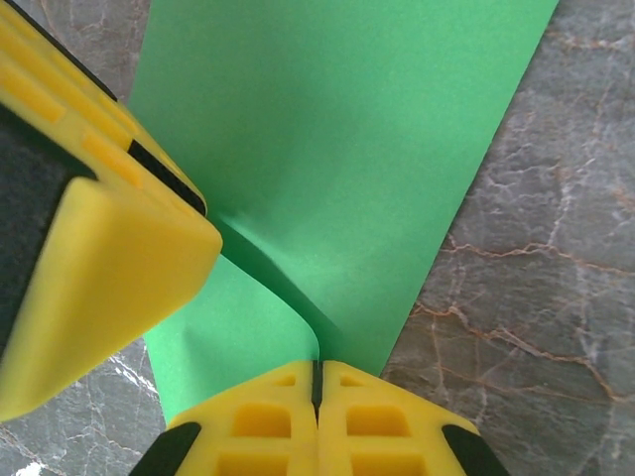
> ok so the spot at pixel 193,419 and the spot at pixel 406,306, which one is further away from the camera in this shot
Tell me briefly.
Looks like the spot at pixel 406,306.
> How far away does the spot at pixel 559,156 sit from the point where this was shot (centimetres)? A rough figure will do. Tell me briefly.
Around 7cm.
> How far is the spot at pixel 28,443 beyond the spot at pixel 428,86 as seen from the camera (centimetres)? A rough figure will do. Answer in a sentence.
The spot at pixel 28,443 is 6cm farther back.
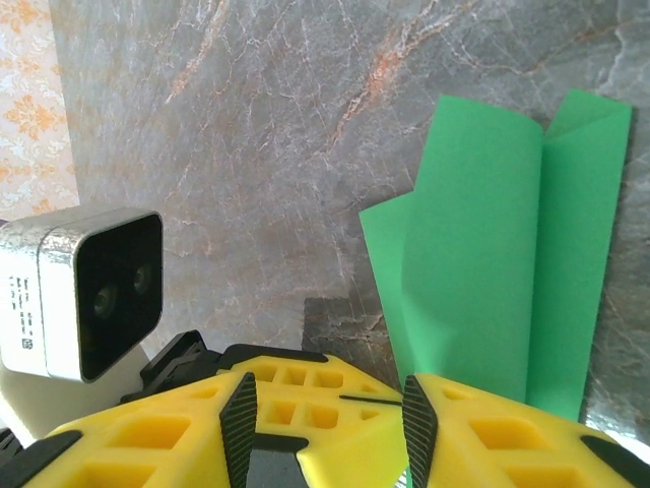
> ok so the spot at pixel 599,155 and the spot at pixel 153,320, which one is further away from the camera in this shot
Tell me briefly.
Looks like the spot at pixel 153,320.
> How far away does the spot at pixel 564,180 sit from the point where this was shot (centimetres)? A rough figure will do. Tell me briefly.
Around 9cm.
> How far is the spot at pixel 256,362 beyond the spot at pixel 232,413 as seen from the camera (centimetres)? A rough figure will do. Answer in a sentence.
The spot at pixel 256,362 is 7cm farther back.
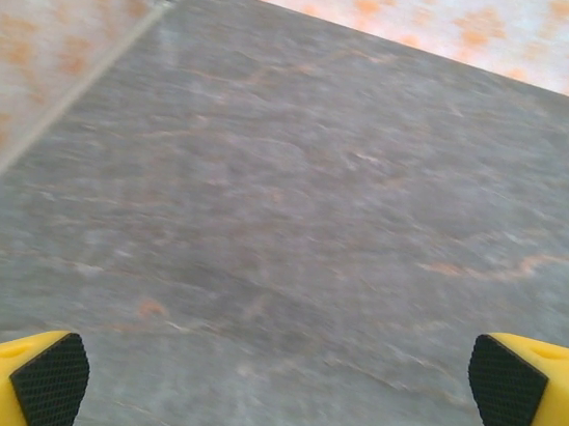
> ok so the spot at pixel 47,263 and the spot at pixel 180,73, which one is further away from the camera in this shot
Tell me briefly.
Looks like the spot at pixel 180,73.
> How far away does the spot at pixel 408,319 sit from the point where this was shot (centimetres)? A rough figure will do. Tell me briefly.
Around 32cm.
